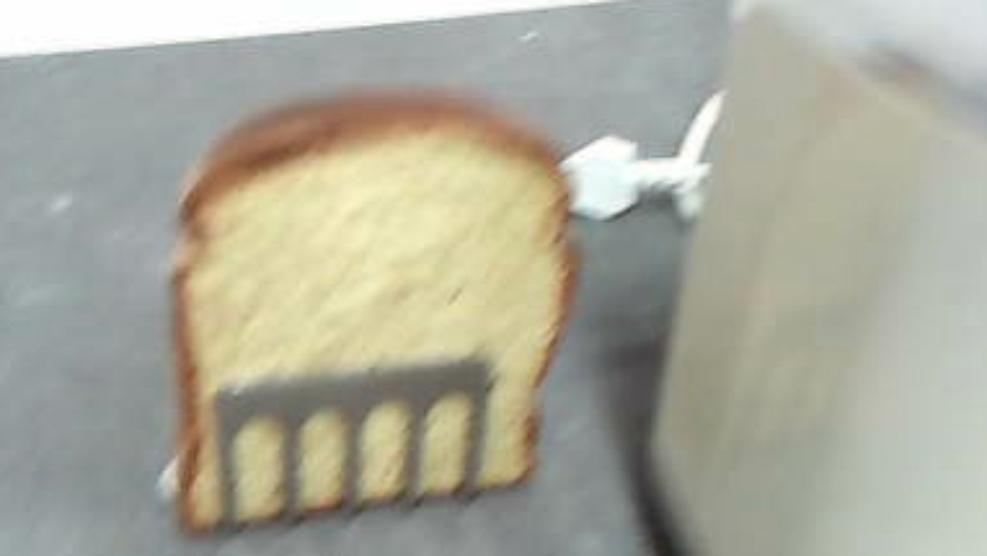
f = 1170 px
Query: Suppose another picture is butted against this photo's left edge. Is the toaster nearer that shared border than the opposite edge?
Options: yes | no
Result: no
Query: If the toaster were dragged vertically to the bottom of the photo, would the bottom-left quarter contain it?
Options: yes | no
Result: no
